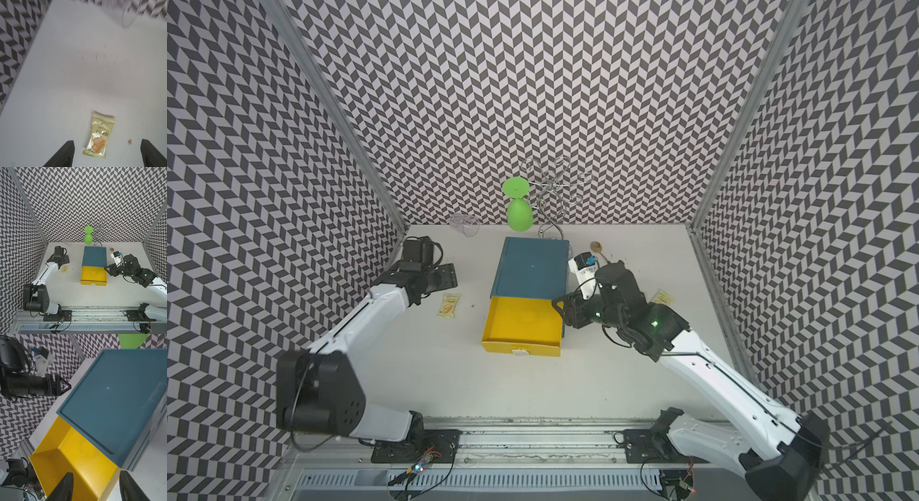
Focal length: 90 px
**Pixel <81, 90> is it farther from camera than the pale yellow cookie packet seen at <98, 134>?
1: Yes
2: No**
1: Yes

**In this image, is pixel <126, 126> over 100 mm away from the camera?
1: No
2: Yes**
2: Yes

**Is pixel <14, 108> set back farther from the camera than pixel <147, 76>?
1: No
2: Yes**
2: Yes

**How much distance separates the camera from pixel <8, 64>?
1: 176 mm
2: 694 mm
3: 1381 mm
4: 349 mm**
4: 349 mm

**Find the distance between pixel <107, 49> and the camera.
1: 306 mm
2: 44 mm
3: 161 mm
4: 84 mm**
1: 306 mm

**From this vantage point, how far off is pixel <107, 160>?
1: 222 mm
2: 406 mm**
1: 222 mm

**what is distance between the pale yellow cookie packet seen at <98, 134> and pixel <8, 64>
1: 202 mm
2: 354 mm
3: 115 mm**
2: 354 mm

